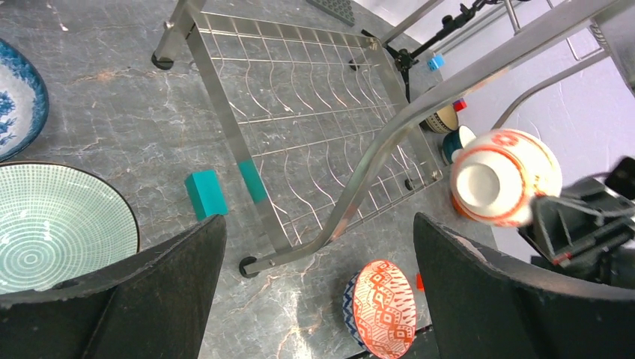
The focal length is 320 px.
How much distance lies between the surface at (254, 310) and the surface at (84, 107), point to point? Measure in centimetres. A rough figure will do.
about 27 cm
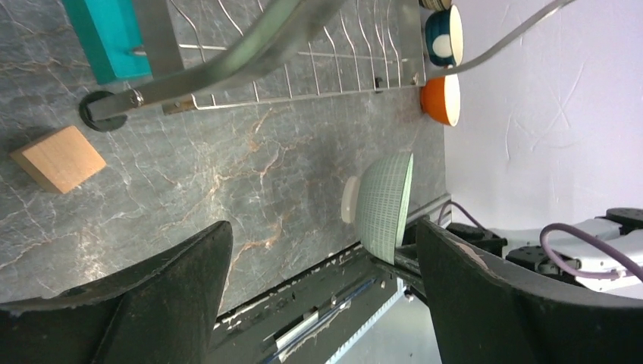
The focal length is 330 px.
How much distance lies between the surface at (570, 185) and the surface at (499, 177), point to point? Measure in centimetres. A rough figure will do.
about 14 cm
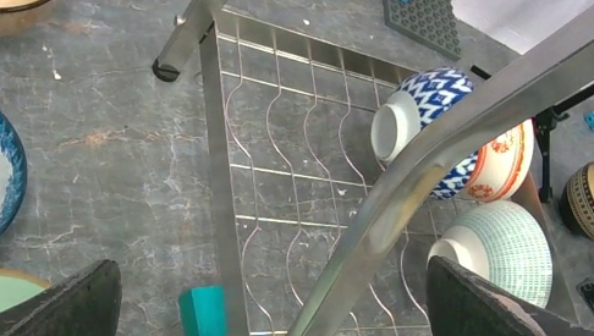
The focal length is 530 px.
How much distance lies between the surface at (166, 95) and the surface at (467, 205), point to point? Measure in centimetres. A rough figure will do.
about 36 cm
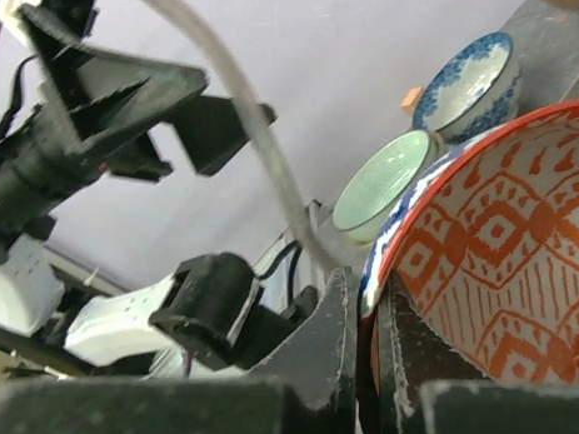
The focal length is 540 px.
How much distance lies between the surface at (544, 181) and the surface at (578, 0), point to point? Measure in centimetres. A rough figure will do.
about 37 cm
